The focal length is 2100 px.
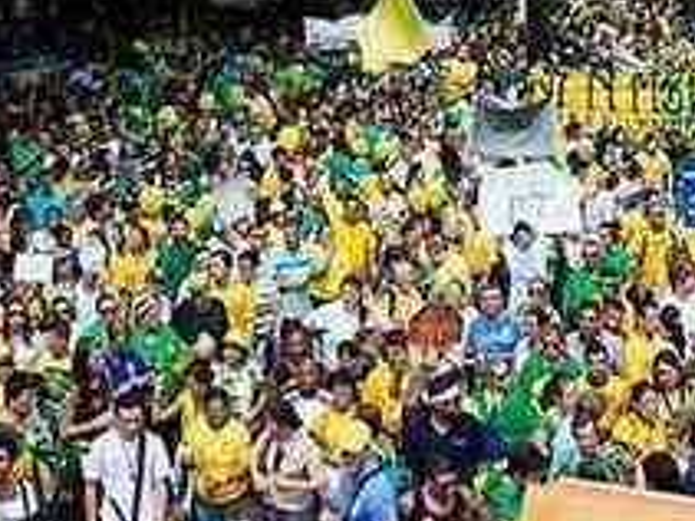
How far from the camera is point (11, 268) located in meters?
14.2

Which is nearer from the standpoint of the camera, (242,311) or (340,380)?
(340,380)

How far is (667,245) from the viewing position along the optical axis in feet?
45.3

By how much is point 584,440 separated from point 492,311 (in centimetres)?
228

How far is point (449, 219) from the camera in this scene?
15266 millimetres

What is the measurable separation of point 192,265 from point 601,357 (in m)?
4.01

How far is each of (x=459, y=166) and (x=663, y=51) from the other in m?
10.7

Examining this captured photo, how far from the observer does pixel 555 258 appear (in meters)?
14.0

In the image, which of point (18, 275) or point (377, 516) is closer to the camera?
point (377, 516)

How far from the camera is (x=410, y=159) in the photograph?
18344mm

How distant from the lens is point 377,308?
1252 centimetres

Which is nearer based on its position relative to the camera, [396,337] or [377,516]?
[377,516]

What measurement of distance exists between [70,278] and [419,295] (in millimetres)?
2522

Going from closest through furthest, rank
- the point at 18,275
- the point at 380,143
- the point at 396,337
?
the point at 396,337
the point at 18,275
the point at 380,143

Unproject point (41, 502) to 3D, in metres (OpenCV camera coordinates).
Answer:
(-1.34, 1.06, 9.24)

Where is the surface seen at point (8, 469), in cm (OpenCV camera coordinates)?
(-138, 85, 864)

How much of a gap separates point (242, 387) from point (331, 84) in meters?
15.0

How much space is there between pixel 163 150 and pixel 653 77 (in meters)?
5.14

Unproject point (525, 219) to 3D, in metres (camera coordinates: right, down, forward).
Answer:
(1.24, -0.29, 14.56)

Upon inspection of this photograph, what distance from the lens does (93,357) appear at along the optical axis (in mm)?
11199

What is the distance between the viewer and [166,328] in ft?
38.9

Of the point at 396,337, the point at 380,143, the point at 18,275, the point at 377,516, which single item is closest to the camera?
the point at 377,516

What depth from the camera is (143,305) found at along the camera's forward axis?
39.5ft
